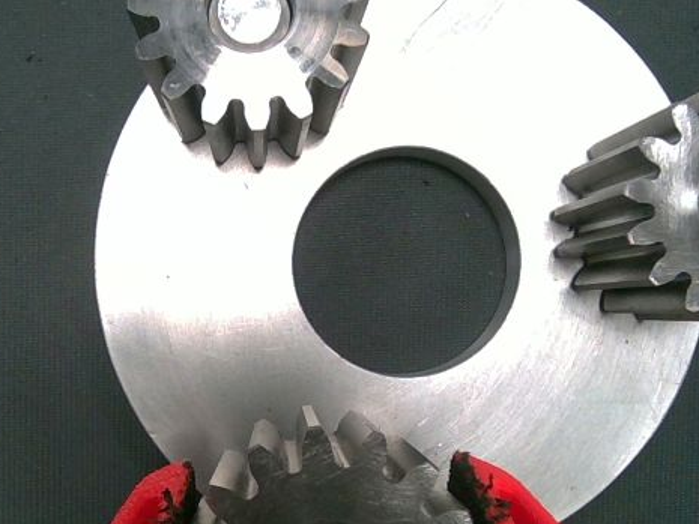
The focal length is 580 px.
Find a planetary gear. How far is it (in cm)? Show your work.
Position in the image: (659, 215)
Endpoints: (650, 117), (650, 319)
Size in the image = 319 − 117 = 202 px
True size ≈ 3.8 cm
Distance = focal length × true size / size in the image = 580 × 3.8 / 202 = 10.9 cm
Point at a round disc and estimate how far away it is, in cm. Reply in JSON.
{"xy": [492, 78], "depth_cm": 12.5}
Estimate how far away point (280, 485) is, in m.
0.080
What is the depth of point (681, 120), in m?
0.100
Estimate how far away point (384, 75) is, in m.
0.125
